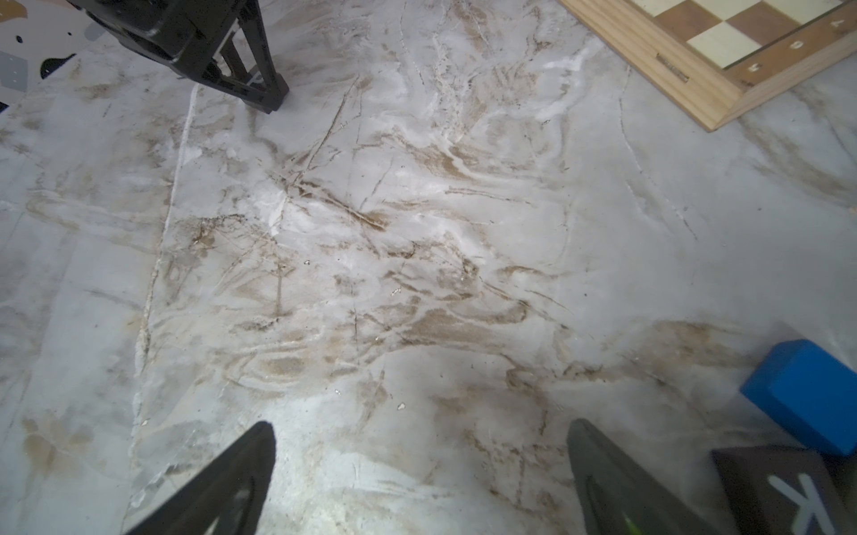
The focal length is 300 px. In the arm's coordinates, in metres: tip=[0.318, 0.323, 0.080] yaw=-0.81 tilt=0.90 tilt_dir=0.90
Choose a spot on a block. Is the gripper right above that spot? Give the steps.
Block: pixel (775, 482)
Where the gripper would land: (445, 427)
Gap right in the image ≈ 0.127 m
Gap up in the image ≈ -0.015 m
Image right, in the arm's axes = (cos(yaw), sin(yaw)) = (cos(-0.81), sin(-0.81)) = (0.689, -0.724)
Image up, in the arm's axes = (-sin(yaw), cos(yaw)) = (0.724, 0.689)
Move = gap right × image right + gap up × image up = 0.127 × (0.689, -0.724) + (-0.015) × (0.724, 0.689) = (0.077, -0.102) m
New position = tip + move = (0.318, 0.323) + (0.077, -0.102) = (0.395, 0.221) m
Length of the move = √(0.077² + (-0.102)²) = 0.128 m
Lined up (within 0.02 m)? 0.128 ≥ 0.02, so no
